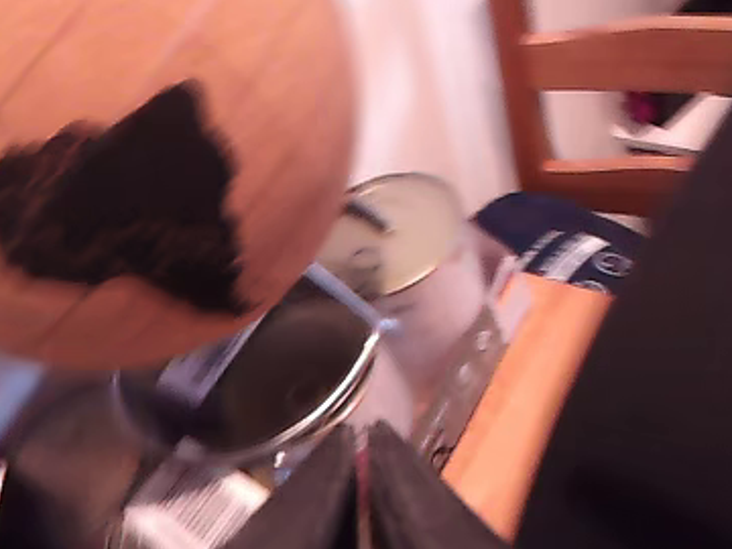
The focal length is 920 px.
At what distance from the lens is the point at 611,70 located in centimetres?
87.1

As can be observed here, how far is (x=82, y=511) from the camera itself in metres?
0.549

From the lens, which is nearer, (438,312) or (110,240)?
(110,240)

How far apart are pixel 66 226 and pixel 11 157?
3.3 cm

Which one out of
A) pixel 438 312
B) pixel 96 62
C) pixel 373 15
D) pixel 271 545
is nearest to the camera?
pixel 271 545

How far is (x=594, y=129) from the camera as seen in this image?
1.315m

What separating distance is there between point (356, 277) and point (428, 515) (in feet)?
1.638

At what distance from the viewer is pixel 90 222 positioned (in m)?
0.357

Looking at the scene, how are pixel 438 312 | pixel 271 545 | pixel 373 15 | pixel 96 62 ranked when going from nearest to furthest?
pixel 271 545 → pixel 96 62 → pixel 438 312 → pixel 373 15

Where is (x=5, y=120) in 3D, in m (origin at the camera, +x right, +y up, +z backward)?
(-0.134, 0.057, -0.336)

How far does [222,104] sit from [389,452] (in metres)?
0.270

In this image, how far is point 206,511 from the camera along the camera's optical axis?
1.704 feet

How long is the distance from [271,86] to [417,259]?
0.767 feet

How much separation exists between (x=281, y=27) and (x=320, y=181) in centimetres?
7.3

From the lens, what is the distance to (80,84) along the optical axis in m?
0.339

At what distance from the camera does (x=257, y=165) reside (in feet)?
1.261

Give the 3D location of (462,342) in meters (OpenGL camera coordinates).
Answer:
(0.065, -0.046, -0.632)

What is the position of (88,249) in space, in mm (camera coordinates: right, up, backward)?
(-110, 10, -362)

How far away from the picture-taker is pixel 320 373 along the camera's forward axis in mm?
555

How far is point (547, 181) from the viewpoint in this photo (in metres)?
0.993

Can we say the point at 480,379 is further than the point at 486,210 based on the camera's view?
No

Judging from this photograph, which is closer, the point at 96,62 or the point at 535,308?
the point at 96,62
